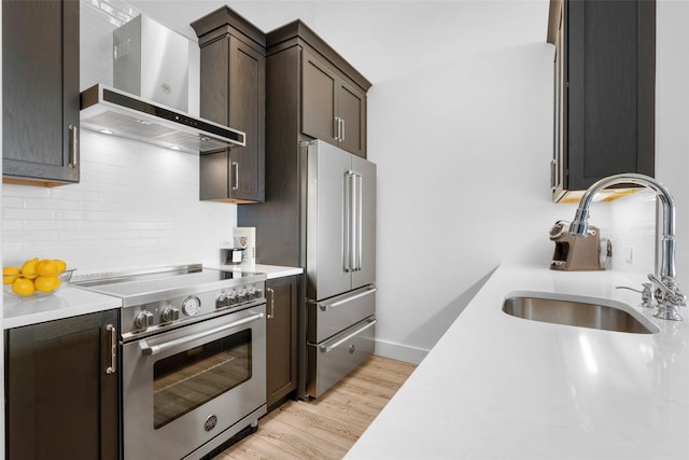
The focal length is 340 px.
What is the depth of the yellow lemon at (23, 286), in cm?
133.8
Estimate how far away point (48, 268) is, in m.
1.395
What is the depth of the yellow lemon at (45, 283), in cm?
138.2
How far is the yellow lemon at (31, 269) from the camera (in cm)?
138.9
